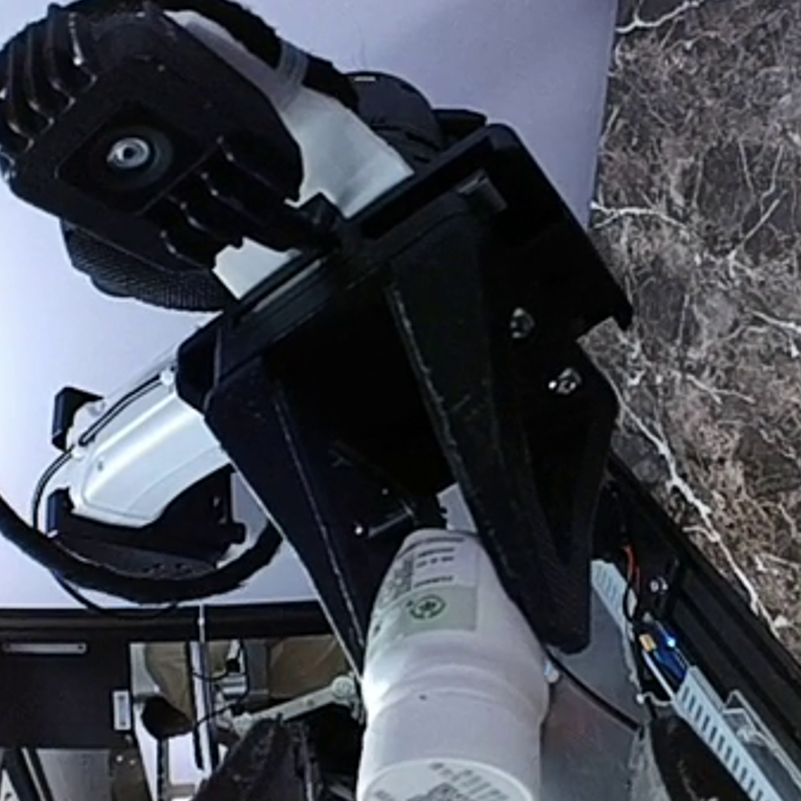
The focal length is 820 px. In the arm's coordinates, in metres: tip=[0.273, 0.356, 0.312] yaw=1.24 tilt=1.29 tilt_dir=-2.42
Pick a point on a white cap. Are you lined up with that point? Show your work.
White cap: pixel (448, 787)
Where the gripper would land if lowered vertically: (478, 756)
Gap right in the picture ≈ -0.005 m
Gap up in the picture ≈ -0.006 m
Picture right, in the arm's axes = (cos(yaw), sin(yaw)) = (cos(1.24), sin(1.24)) = (0.325, 0.946)
Picture up, in the arm's axes = (-sin(yaw), cos(yaw)) = (-0.946, 0.325)
Move = gap right × picture right + gap up × picture up = -0.005 × (0.325, 0.946) + (-0.006) × (-0.946, 0.325) = (0.004, -0.007) m
Target = tip + move = (0.273, 0.356) + (0.004, -0.007) = (0.277, 0.349) m
Distance to move = √(0.004² + (-0.007)²) = 0.008 m
Lined up (within 0.02 m)? 0.008 < 0.02, so yes
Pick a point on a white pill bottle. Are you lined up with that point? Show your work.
White pill bottle: pixel (452, 685)
Where the gripper would land if lowered vertically: (478, 756)
Gap right in the picture ≈ -0.013 m
Gap up in the picture ≈ 0.005 m
Picture right, in the arm's axes = (cos(yaw), sin(yaw)) = (cos(1.24), sin(1.24)) = (0.325, 0.946)
Picture up, in the arm's axes = (-sin(yaw), cos(yaw)) = (-0.946, 0.325)
Move = gap right × picture right + gap up × picture up = -0.013 × (0.325, 0.946) + 0.005 × (-0.946, 0.325) = (-0.009, -0.011) m
Target = tip + move = (0.273, 0.356) + (-0.009, -0.011) = (0.264, 0.345) m
Distance to move = √((-0.009)² + (-0.011)²) = 0.014 m
Lined up (within 0.02 m)? 0.014 < 0.02, so yes
